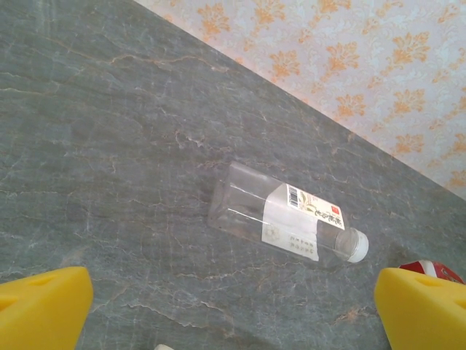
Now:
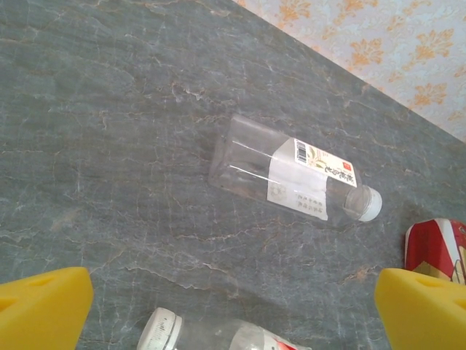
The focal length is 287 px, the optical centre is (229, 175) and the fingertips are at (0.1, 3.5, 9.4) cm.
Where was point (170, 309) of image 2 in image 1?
[170, 346]
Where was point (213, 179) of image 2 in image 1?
[212, 220]
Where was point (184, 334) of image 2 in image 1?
out of view
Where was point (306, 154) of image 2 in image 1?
[297, 199]
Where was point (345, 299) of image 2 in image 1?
[337, 340]
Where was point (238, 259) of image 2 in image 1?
[234, 298]
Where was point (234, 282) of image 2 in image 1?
[230, 321]
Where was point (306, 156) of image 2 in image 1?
[298, 200]
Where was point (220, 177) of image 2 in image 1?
[219, 219]
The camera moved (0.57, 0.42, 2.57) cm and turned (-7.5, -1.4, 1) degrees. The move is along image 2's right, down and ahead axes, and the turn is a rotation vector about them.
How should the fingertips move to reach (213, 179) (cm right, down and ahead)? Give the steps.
Same point in image 1: (212, 220)
Lens distortion: small
With the camera's turn undone = (212, 220) rotated by (7.5, 1.4, -1) degrees = (220, 182)
Shift in x = 220 − 213 = 7 px, too small to triangulate
Depth by eye ≈ 27.7 cm
Right of the camera = (x − centre x) × depth / focal length = (213 − 229) × 27.7 / 287 = -1.5 cm
Down from the camera = (y − centre y) × depth / focal length = (179 − 175) × 27.7 / 287 = 0.4 cm
From the fingertips = (right, down, depth) − fingertips = (-1.5, 0.4, 27.7) − (0.1, 3.5, 9.4) = (-1.6, -3.1, 18.3) cm
Would closing now pinch that exact spot? no
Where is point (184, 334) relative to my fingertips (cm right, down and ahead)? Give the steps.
Same point in image 1: out of view, so can't triangulate
Depth by eye ≈ 22.5 cm
Right of the camera = (x − centre x) × depth / focal length = (184 − 229) × 22.5 / 287 = -3.5 cm
Down from the camera = (y − centre y) × depth / focal length = (334 − 175) × 22.5 / 287 = 12.5 cm
From the fingertips = (right, down, depth) − fingertips = (-3.5, 12.5, 22.5) − (0.1, 3.5, 9.4) = (-3.6, 9.0, 13.1) cm
Would closing now pinch that exact spot? no
